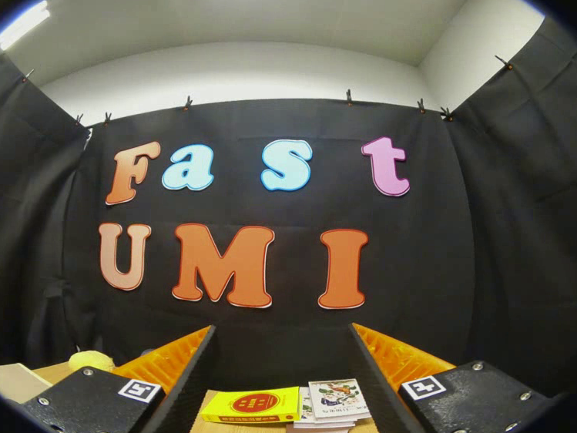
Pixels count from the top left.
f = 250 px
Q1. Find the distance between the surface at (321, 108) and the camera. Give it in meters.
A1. Close to 0.973 meters.

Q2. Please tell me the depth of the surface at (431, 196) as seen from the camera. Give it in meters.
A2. The depth is 0.788 meters.

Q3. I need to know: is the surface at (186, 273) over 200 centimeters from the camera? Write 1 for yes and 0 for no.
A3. 0

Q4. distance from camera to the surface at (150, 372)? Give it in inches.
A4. Approximately 3.0 inches.

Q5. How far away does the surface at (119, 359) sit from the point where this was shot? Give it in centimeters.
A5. I'd say 78.9 centimeters.

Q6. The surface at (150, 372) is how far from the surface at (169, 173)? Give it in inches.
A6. The distance is about 40.2 inches.

